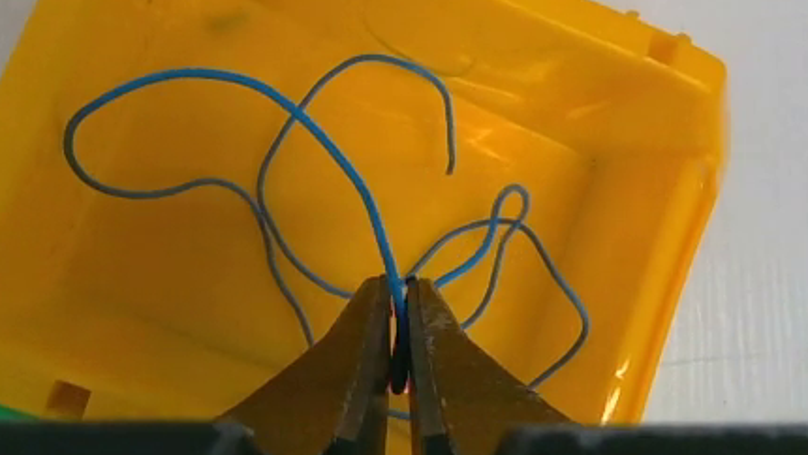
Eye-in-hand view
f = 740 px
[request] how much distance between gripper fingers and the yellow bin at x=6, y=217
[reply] The yellow bin at x=6, y=217 is 77 millimetres away.
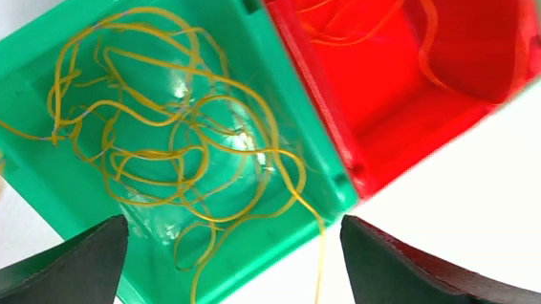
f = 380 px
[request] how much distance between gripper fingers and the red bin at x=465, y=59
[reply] The red bin at x=465, y=59 is 190 millimetres away.
